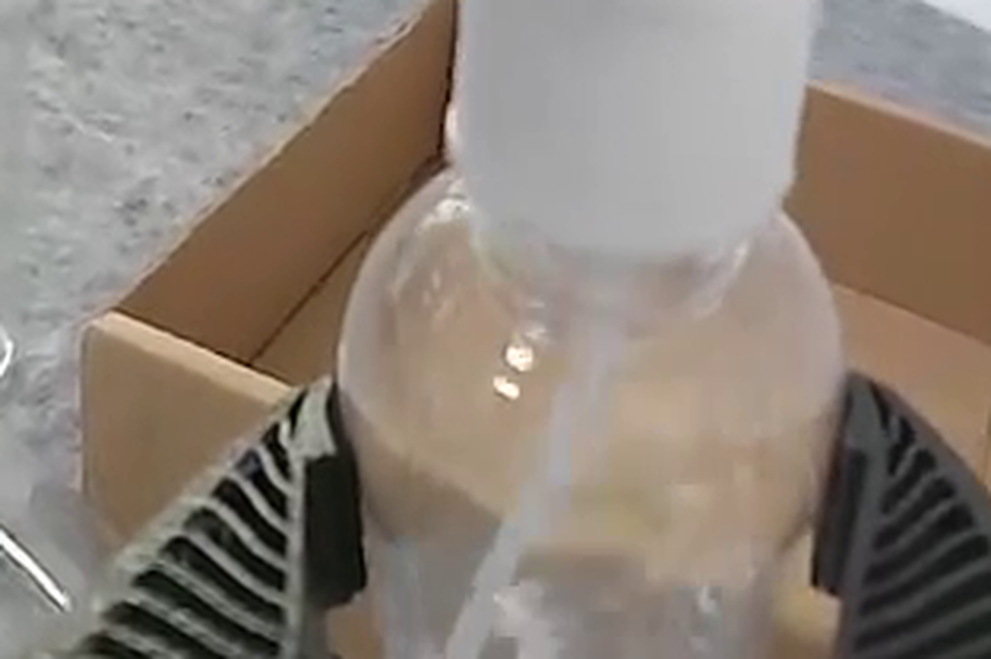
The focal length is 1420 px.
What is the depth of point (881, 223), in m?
0.359
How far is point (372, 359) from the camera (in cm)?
11.1
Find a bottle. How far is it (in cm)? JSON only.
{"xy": [590, 337], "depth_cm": 10.0}
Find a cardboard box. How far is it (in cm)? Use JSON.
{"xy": [948, 232], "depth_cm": 35.3}
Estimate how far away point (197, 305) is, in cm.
27.9
